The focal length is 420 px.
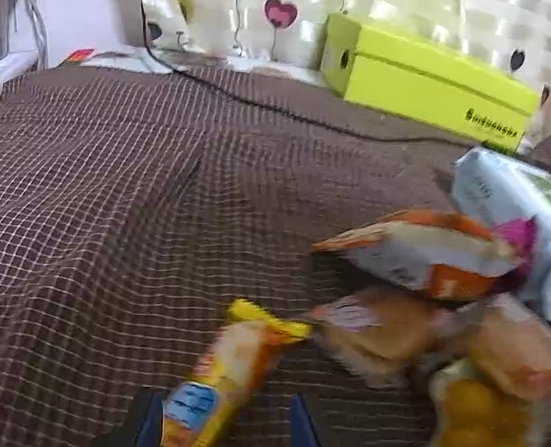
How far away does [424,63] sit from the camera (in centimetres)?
44.5

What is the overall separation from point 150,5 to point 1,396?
18.68 inches

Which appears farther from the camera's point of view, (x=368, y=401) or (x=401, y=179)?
(x=401, y=179)

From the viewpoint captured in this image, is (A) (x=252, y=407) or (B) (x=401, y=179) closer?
(A) (x=252, y=407)

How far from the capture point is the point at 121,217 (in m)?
0.204

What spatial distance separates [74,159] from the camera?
0.868 ft

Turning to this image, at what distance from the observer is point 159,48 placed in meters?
0.525

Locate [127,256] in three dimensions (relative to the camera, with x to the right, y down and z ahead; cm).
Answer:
(-7.3, 1.5, 19.6)

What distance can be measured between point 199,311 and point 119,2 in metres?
0.531

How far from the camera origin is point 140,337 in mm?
168

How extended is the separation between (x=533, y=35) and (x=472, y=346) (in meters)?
0.686

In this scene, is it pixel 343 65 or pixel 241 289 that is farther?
pixel 343 65

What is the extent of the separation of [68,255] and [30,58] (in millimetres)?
484

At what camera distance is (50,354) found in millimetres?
140

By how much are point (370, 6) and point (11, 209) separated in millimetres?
537

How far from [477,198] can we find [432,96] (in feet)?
0.708

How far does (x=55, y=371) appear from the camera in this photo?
5.40 inches

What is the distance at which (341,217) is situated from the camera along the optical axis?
27.3 centimetres

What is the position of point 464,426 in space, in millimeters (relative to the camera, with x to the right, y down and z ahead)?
(84, 82, 150)

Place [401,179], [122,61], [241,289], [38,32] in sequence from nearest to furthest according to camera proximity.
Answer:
[241,289] < [401,179] < [122,61] < [38,32]

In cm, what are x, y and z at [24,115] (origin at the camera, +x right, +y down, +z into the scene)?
(-21.3, -10.4, 30.8)

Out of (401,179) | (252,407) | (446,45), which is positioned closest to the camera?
(252,407)

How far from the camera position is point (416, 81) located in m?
0.458
